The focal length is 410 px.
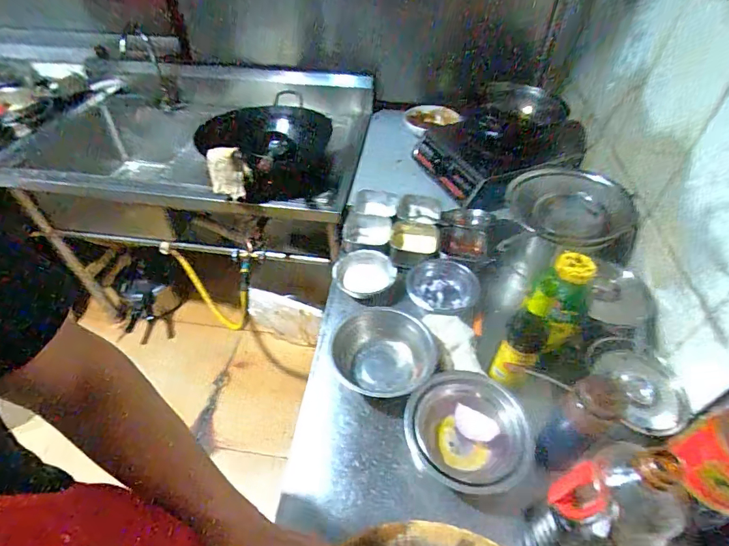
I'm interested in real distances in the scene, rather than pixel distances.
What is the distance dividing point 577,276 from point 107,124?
7.061ft

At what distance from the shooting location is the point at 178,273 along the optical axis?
1.944m

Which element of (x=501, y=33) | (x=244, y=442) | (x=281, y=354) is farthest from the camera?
(x=281, y=354)

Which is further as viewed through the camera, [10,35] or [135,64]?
[10,35]

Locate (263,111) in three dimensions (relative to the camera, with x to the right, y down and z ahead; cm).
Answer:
(-35.5, -56.9, 144.7)

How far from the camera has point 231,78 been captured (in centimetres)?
185.4

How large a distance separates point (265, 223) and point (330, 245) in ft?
0.675

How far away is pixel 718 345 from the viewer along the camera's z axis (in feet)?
1.972

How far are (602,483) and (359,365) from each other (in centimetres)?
44.3

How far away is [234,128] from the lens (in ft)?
5.026

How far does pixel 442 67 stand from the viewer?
46.52 inches

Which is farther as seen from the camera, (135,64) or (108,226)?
(135,64)

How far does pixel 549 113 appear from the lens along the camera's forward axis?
3.583ft

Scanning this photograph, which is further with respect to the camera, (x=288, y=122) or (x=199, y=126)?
(x=199, y=126)

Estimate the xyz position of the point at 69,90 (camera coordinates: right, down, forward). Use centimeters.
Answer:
(-140.2, -86.6, 195.1)

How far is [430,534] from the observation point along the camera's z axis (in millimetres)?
496

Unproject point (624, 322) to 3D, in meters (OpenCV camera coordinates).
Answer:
(0.450, 0.086, 0.710)

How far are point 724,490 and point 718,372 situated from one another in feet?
0.677

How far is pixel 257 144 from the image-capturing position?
151.4cm

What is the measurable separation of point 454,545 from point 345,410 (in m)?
0.277

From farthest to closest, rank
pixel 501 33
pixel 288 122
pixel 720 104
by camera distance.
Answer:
1. pixel 288 122
2. pixel 501 33
3. pixel 720 104

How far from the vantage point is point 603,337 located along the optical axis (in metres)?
0.719

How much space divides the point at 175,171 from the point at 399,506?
1215 millimetres
